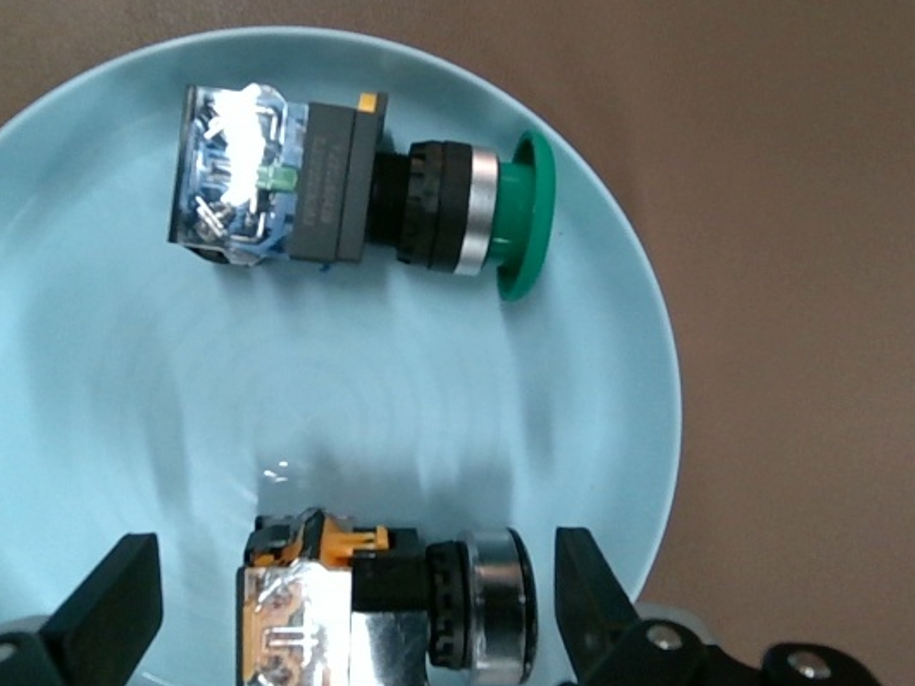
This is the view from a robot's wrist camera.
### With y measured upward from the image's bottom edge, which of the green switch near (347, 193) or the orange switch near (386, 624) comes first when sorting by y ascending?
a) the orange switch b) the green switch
a) the orange switch

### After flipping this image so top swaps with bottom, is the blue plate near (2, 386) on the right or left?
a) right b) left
b) left

